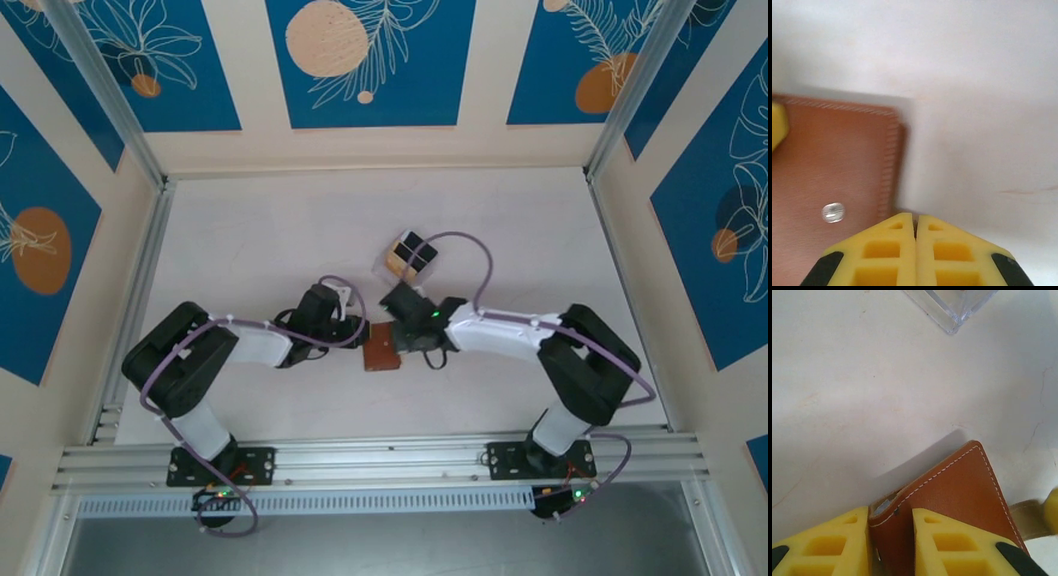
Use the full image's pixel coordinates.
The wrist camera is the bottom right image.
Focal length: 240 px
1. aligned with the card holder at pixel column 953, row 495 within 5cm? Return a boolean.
True
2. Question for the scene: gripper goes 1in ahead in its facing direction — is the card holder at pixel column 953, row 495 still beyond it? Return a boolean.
False
